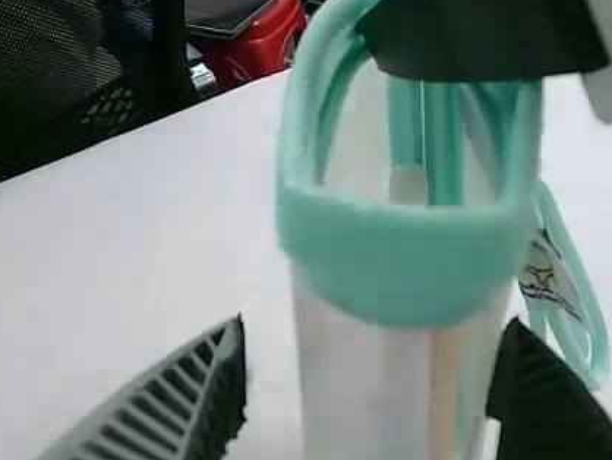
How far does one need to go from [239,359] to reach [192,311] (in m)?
0.24

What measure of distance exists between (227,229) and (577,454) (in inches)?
12.64

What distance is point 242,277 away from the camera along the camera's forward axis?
1.215 ft

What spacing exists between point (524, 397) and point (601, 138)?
37.4 cm

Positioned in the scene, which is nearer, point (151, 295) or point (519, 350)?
point (519, 350)

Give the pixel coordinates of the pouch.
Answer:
[396,249]

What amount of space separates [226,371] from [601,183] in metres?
0.35

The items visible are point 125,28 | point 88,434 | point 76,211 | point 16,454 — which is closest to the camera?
point 88,434

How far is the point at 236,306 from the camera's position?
1.168 ft

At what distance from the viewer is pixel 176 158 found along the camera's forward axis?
0.46 metres

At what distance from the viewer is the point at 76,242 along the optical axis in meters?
0.40

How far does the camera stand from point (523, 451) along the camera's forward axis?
0.09m

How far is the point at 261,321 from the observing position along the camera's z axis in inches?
13.67

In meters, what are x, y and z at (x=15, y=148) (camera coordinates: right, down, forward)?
(-0.285, -0.080, 0.638)

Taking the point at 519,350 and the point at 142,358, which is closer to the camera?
the point at 519,350

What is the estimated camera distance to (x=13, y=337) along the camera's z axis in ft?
1.17

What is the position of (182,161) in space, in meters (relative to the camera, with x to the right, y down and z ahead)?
(-0.086, -0.047, 0.453)

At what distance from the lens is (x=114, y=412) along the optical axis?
9.9 centimetres
